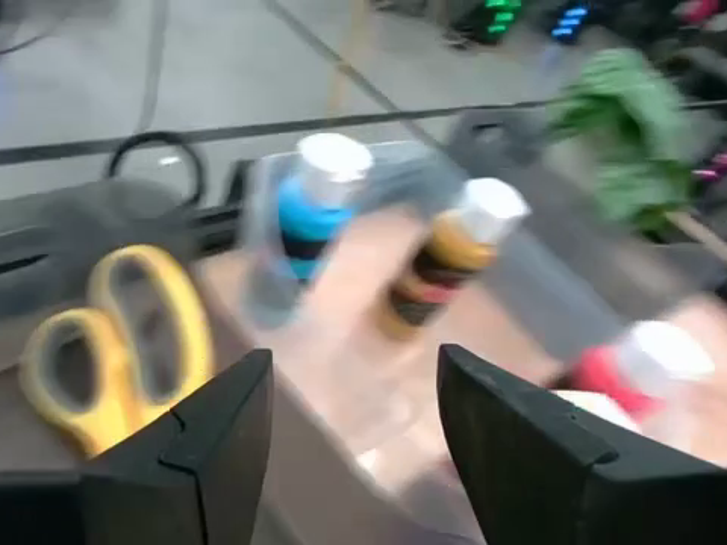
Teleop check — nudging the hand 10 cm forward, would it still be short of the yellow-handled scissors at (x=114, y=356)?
nope
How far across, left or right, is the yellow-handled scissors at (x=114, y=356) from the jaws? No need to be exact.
left: 3 in
